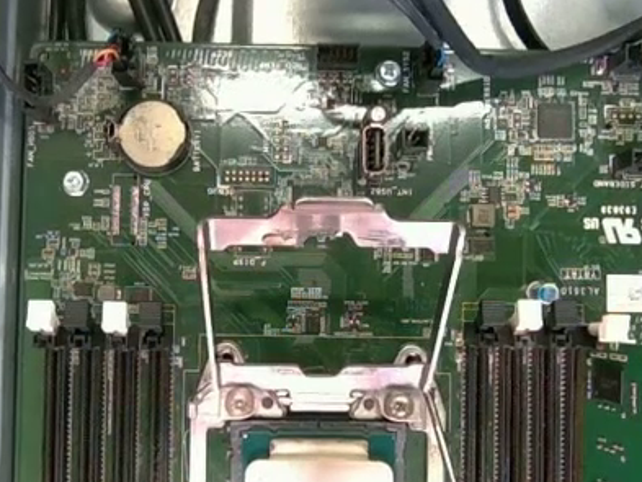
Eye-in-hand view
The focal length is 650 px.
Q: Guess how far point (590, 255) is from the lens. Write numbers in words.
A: two hundred two millimetres
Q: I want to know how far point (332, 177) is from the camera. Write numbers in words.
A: one hundred ninety-nine millimetres
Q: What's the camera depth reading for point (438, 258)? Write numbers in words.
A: one hundred ninety-eight millimetres
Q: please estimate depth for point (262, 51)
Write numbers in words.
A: two hundred two millimetres
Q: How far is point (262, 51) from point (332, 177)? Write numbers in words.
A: forty-five millimetres
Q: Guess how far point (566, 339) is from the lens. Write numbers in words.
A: one hundred eighty-seven millimetres
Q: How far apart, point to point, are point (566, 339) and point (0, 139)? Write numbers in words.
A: one hundred seventy-two millimetres
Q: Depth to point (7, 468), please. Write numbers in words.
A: one hundred eighty-one millimetres
